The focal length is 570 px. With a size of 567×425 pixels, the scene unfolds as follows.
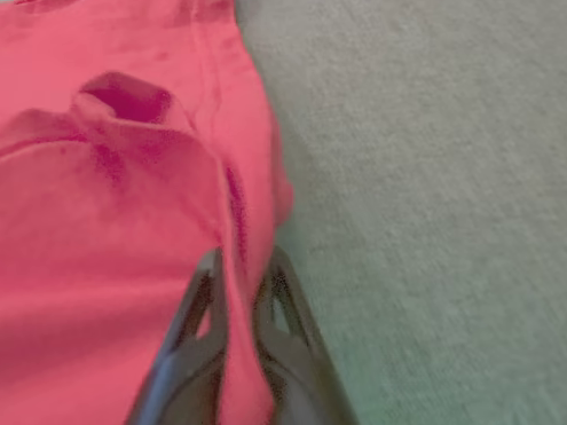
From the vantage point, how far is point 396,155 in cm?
18.3

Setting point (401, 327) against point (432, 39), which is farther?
point (432, 39)

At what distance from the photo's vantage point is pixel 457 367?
0.472ft

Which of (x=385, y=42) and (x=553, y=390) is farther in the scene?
(x=385, y=42)

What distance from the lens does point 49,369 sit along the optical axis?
13.3 centimetres

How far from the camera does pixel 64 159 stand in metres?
0.159

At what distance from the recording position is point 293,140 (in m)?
0.187

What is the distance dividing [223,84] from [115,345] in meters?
0.091

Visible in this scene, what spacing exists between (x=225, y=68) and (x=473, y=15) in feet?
0.343

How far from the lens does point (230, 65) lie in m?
0.191

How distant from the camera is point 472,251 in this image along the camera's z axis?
162 millimetres

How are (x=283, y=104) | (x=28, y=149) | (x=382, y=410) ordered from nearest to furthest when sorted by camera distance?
(x=382, y=410) < (x=28, y=149) < (x=283, y=104)

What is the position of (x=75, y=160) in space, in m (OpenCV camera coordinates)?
(-0.060, -0.015, 0.159)

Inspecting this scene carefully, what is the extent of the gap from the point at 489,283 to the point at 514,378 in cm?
2.6

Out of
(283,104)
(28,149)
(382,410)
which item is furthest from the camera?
(283,104)

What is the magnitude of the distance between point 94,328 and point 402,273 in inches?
3.27

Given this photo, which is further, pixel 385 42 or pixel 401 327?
pixel 385 42

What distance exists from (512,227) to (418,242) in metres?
0.027

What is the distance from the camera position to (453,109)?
195 mm

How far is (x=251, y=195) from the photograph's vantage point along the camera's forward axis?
130 mm

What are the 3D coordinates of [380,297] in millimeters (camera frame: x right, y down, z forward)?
(26, 23, 154)

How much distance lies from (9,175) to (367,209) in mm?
105

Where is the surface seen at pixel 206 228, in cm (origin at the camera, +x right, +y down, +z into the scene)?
(-2.0, 0.4, 14.3)
